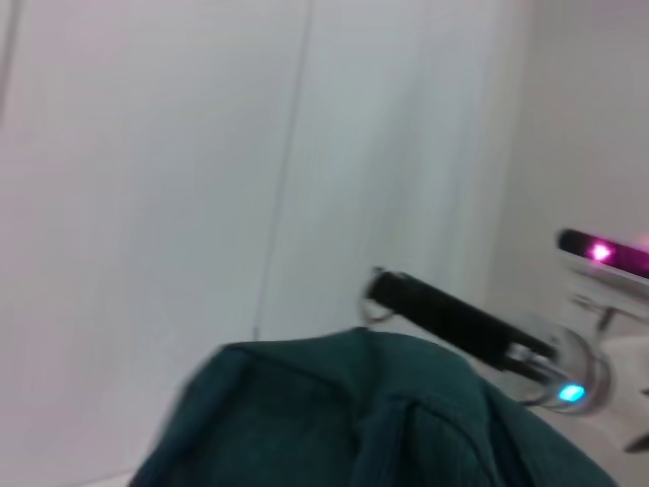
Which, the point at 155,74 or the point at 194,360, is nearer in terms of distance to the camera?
the point at 155,74

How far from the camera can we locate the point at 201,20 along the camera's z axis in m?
0.601

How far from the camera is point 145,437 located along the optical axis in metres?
0.623

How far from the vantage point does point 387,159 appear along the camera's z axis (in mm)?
1003

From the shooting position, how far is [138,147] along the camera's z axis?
21.91 inches

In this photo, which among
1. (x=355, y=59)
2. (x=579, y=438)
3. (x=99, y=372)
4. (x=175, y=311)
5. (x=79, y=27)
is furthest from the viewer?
(x=579, y=438)

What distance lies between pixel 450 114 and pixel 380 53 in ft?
1.089

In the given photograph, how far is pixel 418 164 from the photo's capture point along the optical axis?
1115mm

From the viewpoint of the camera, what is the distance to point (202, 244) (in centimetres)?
64.7

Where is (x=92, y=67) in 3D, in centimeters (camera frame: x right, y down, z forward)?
(-18.2, -14.5, 50.5)

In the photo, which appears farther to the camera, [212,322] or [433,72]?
[433,72]

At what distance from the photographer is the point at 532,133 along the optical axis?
5.495 feet

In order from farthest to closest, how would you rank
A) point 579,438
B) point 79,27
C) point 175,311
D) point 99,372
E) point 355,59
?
point 579,438
point 355,59
point 175,311
point 99,372
point 79,27

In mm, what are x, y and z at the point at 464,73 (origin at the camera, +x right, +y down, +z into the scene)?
(295, -348, 1249)

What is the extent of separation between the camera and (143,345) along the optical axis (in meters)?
0.600

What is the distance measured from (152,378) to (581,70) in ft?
4.770

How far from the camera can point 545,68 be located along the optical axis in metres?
1.675

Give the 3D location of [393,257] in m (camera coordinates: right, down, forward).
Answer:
(0.134, 0.019, 1.085)

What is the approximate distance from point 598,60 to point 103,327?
1510 mm

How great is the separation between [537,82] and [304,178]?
1127 millimetres

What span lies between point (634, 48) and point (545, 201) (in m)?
0.439

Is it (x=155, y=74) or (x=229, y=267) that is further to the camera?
(x=229, y=267)

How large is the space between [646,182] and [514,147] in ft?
1.089
